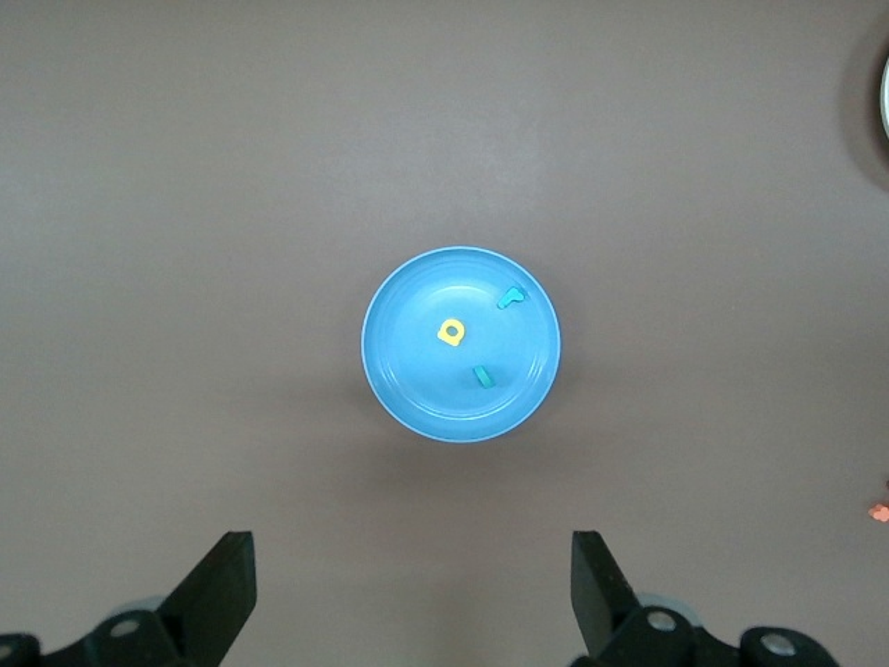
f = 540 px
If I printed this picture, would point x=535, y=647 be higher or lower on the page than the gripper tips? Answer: Point x=535, y=647 is lower in the picture.
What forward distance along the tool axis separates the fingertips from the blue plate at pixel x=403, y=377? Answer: Around 39.0 centimetres forward.
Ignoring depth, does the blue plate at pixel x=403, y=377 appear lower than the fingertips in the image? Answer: No.
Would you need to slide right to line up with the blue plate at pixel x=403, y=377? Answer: No
